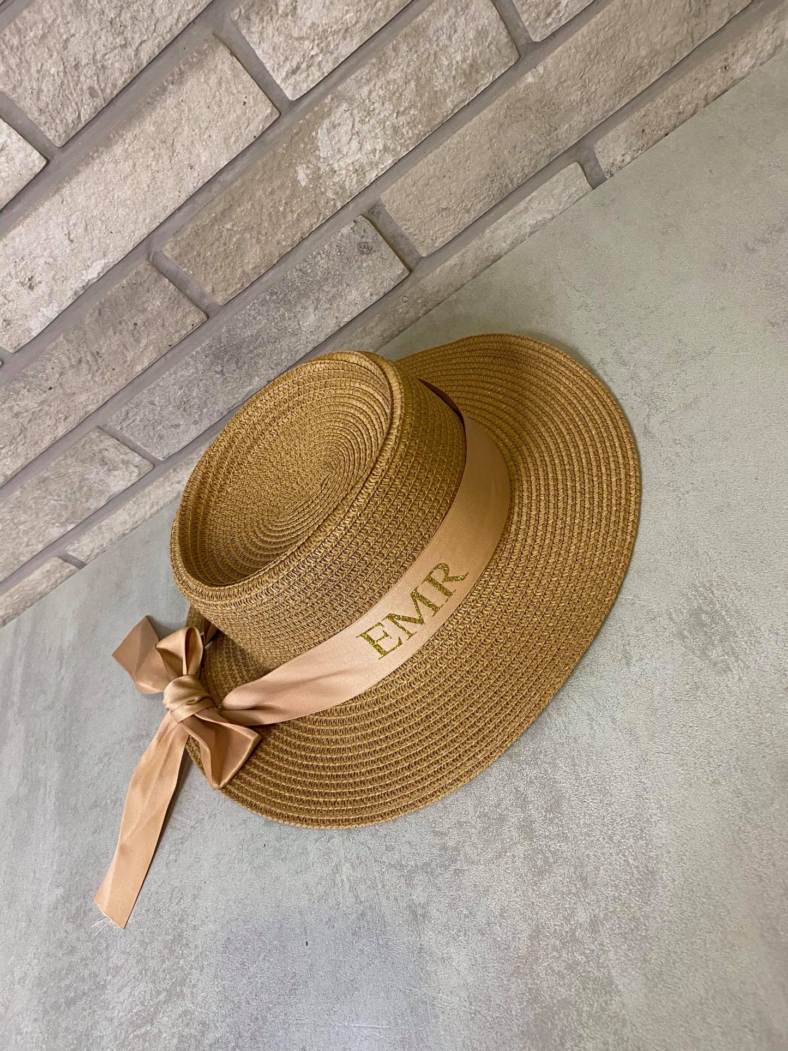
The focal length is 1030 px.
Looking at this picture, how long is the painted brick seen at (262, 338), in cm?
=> 20.9 centimeters
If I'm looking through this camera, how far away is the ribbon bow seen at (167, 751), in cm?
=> 57.0 centimeters
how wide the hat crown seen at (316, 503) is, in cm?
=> 16.2 centimeters
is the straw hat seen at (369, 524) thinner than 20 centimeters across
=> no
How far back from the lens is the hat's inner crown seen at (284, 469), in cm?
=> 57.6 centimeters
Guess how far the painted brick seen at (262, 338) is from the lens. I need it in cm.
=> 67.5 centimeters
